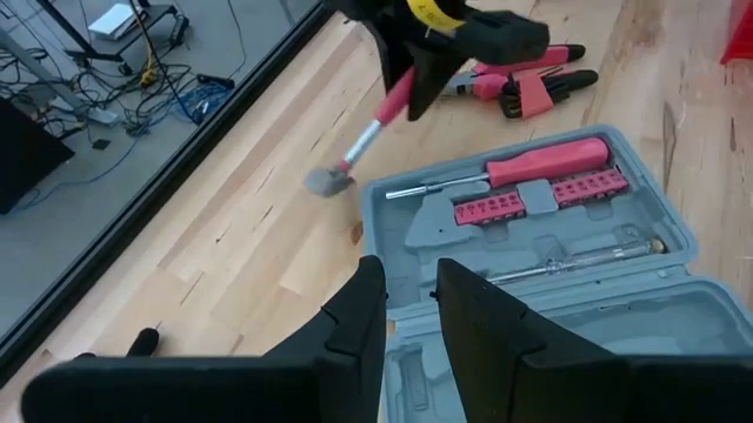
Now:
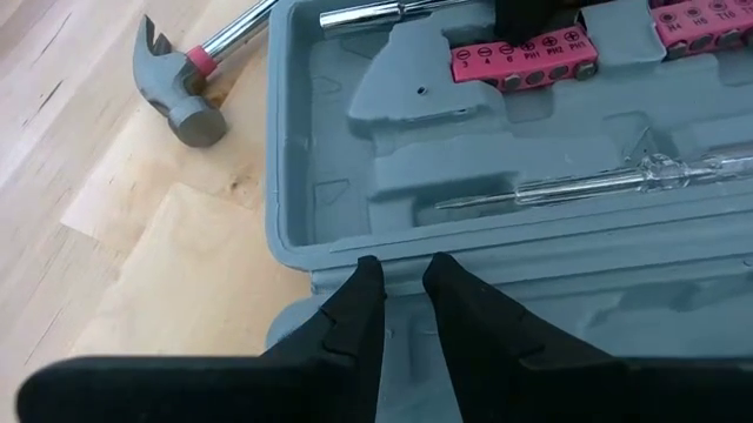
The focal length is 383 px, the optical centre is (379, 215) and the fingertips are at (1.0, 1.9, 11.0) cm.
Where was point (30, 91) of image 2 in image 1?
[255, 210]
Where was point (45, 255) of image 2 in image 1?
[272, 301]
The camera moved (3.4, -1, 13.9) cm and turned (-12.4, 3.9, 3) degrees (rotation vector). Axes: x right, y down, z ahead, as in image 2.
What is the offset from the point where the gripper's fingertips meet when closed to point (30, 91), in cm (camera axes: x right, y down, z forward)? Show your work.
In image 1: (255, 210)
Lens distortion: small
With the camera's turn undone = (255, 210) rotated by (12.4, -3.9, -3) degrees = (220, 132)
Parallax in x = 220 - 30 = 190 px
Pixels from centre = 220 - 379 = -159 px
Depth = (focal length * move right - pixels from centre * move ahead) / parallax = (383 * 3.4 - (-159) * 13.9) / 190 = (1302.2 - (-2210.1)) / 190 = 3512.3 / 190 = 18.5 cm
Right of the camera: about -17.1 cm
Down from the camera: about -6.1 cm
From the fingertips = (right, down, depth) - fingertips = (-17.1, -6.1, 18.5) - (1.0, 1.9, 11.0) = (-18.1, -8.0, 7.5) cm
Is that point where the fingertips would close? no
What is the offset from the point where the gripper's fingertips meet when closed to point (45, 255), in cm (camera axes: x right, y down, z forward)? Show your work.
In image 1: (272, 301)
Lens distortion: small
With the camera's turn undone = (272, 301) rotated by (12.4, -3.9, -3) degrees = (249, 224)
Parallax in x = 249 - 45 = 204 px
Pixels from centre = 249 - 379 = -130 px
Depth = (focal length * move right - pixels from centre * move ahead) / parallax = (383 * 3.4 - (-130) * 13.9) / 204 = (1302.2 - (-1807)) / 204 = 3109.2 / 204 = 15.2 cm
Right of the camera: about -13.5 cm
Down from the camera: about 1.6 cm
From the fingertips = (right, down, depth) - fingertips = (-13.5, 1.6, 15.2) - (1.0, 1.9, 11.0) = (-14.5, -0.3, 4.2) cm
Is that point where the fingertips would close? no
